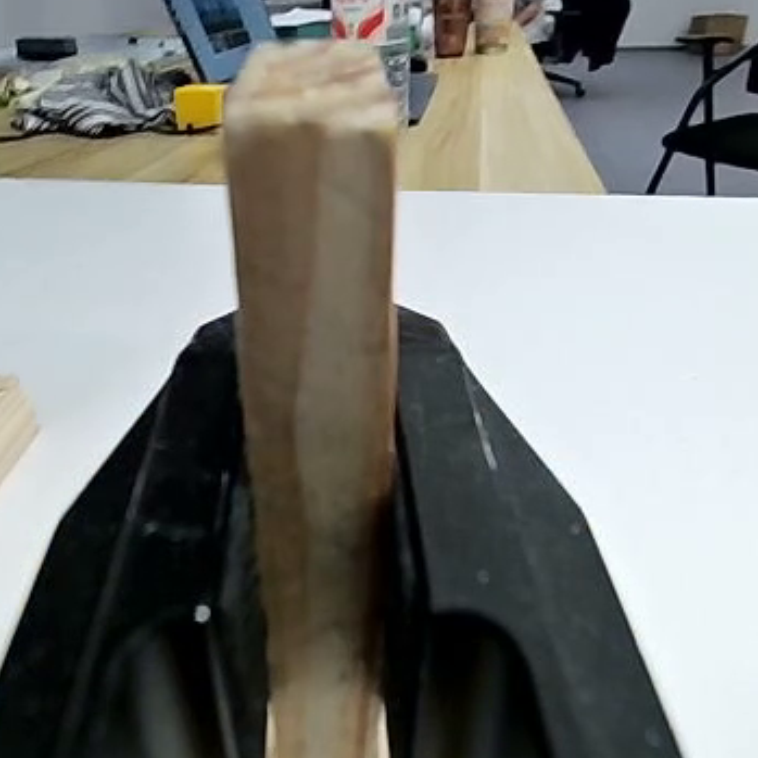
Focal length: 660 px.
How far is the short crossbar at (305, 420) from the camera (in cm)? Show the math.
Physical span ≈ 1.3 cm
Edge pixels: (244, 420), (394, 420)
Span in the image = 394 − 244 = 150 px
Distance from the camera = focal length × physical span ÷ span in the image = 660 × 1.3 ÷ 150 = 5.7 cm
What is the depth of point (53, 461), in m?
0.194
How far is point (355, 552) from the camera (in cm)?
6.3
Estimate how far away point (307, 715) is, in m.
0.072
